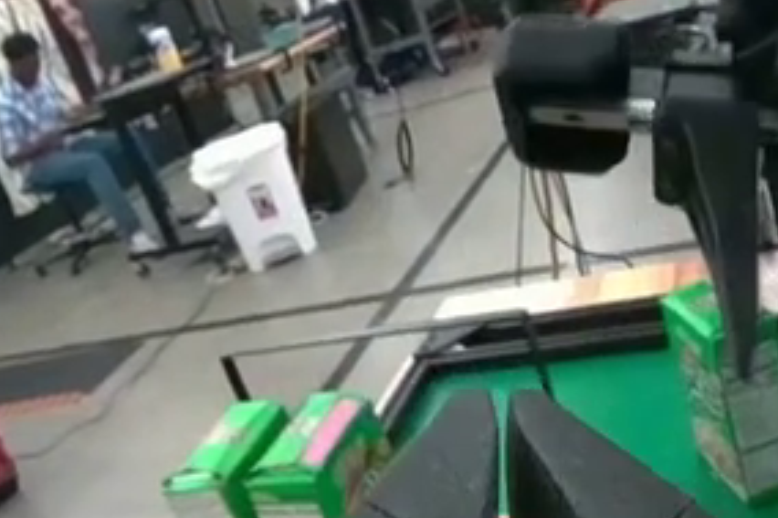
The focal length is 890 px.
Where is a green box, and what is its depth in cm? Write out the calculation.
Pixel: (743, 409)
Edges: (710, 289), (766, 501)
Size in the image = √((766 - 710)² + (501 - 289)²) = 219 px
Actual size ≈ 13.3 cm
Depth = focal length × actual size / size in the image = 890 × 13.3 / 219 = 54.1 cm
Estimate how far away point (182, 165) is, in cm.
492.8
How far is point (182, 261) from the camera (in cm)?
483.6
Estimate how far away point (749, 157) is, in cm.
25.4
